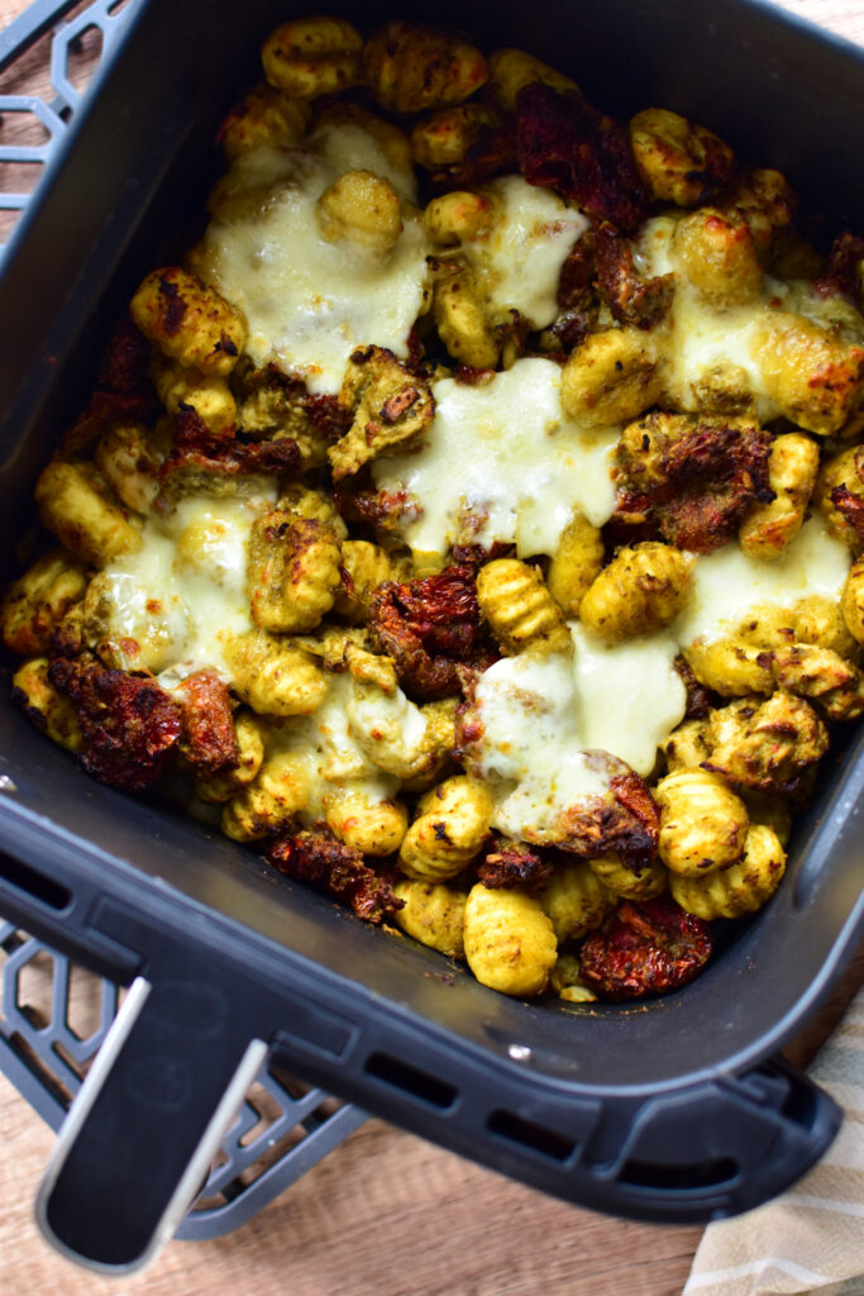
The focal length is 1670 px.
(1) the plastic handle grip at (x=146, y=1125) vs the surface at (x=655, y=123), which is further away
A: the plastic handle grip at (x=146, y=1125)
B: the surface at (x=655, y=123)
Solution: B
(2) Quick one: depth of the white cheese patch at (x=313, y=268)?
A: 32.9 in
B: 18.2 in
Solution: B
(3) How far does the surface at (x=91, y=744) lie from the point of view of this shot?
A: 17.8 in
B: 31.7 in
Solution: A
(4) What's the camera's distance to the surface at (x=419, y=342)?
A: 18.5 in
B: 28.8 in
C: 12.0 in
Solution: A
